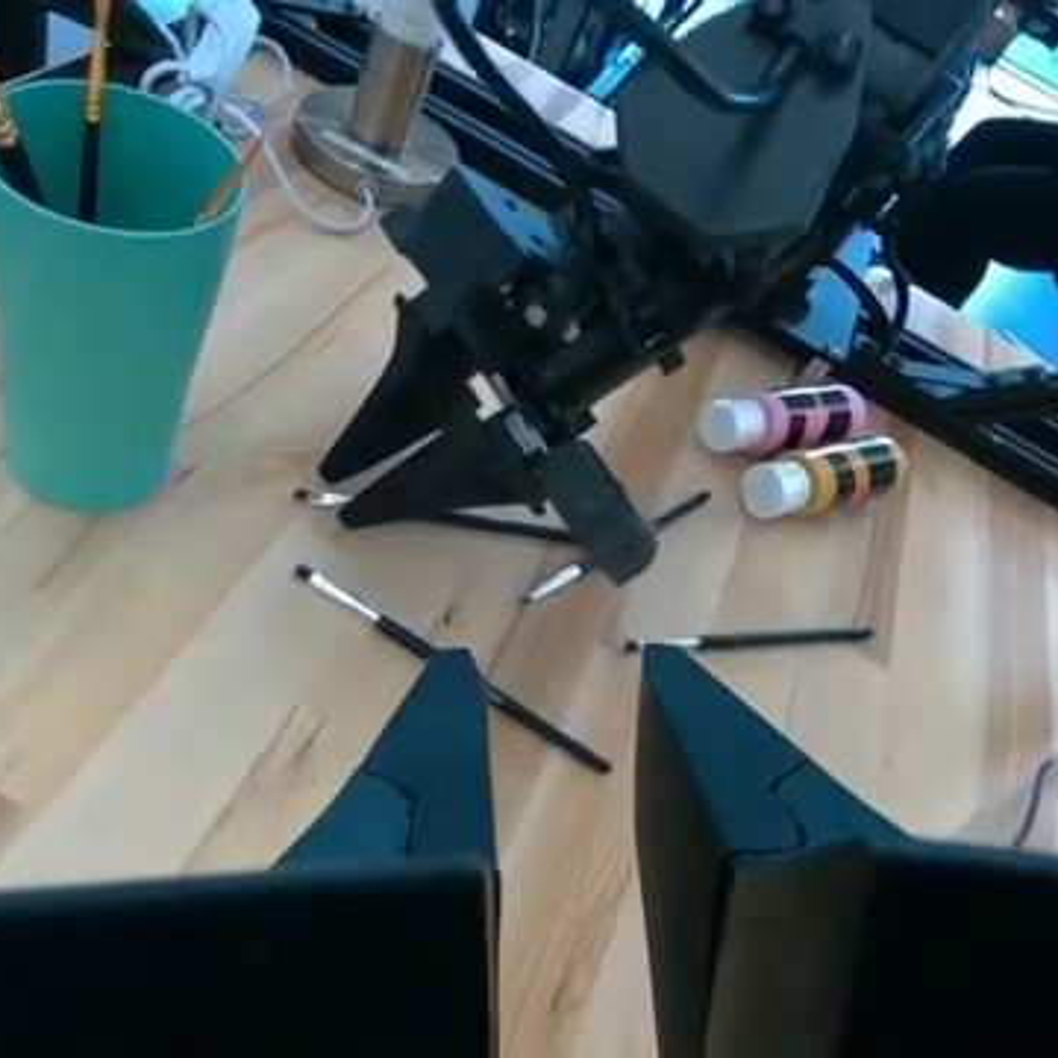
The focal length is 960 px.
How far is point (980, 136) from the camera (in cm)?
196.9
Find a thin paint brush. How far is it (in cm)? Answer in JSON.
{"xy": [398, 633], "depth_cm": 36.2}
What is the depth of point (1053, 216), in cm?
186.7
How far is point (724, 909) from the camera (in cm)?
6.4
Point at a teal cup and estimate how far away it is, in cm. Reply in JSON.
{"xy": [104, 289], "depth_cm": 26.8}
